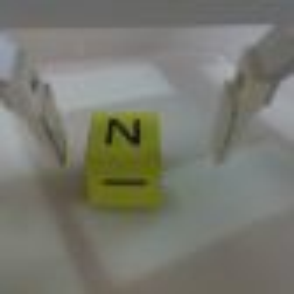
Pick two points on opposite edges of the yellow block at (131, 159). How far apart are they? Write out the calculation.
True span ≈ 3.1 cm
Endpoints: (85, 159), (159, 159)
Span in pixels = 159 - 85 = 74 px
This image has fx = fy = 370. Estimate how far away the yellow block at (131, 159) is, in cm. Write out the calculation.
Depth = focal length * true span / span in pixels = 370 * 3.1 / 74 = 15.5 cm
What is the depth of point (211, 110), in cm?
24.7
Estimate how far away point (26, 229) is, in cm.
15.8
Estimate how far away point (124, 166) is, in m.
0.155
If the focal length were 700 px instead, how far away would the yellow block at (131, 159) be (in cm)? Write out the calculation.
Depth = focal length * true span / span in pixels = 700 * 3.1 / 74 = 29.3 cm
